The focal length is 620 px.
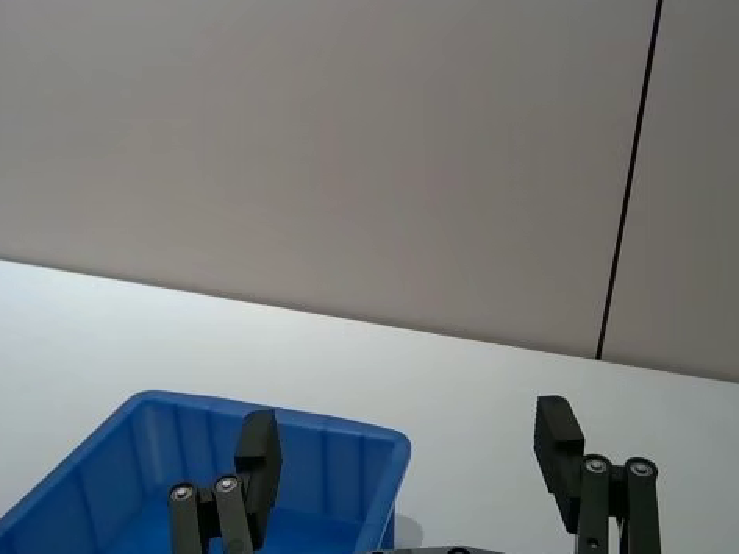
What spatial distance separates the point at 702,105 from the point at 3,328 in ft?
2.114

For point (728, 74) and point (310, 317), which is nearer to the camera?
point (728, 74)

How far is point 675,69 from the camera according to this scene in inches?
17.69

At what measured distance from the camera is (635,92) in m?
0.465

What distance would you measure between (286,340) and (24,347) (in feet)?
0.778

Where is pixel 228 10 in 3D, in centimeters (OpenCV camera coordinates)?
(-12.5, -23.9, 54.7)

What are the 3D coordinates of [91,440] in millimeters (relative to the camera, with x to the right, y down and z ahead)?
(-155, 91, 348)

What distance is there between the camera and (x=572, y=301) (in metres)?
0.547

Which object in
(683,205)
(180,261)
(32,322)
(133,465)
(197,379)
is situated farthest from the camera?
(180,261)

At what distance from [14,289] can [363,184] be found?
40.0cm

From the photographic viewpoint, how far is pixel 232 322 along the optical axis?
0.615m

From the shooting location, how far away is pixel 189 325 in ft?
1.995

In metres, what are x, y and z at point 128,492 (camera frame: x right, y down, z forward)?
(-0.146, 0.131, 0.378)

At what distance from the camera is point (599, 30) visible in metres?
0.457

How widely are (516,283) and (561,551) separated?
0.250 meters

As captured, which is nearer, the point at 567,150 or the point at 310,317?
the point at 567,150

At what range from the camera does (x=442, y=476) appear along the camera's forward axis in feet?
1.390

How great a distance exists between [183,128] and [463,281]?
309 mm

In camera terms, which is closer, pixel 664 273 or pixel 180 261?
pixel 664 273

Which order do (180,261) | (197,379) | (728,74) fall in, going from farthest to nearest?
(180,261) > (197,379) > (728,74)

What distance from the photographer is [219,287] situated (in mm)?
666

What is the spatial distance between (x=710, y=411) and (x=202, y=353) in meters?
0.433

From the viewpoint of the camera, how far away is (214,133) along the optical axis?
0.595 metres
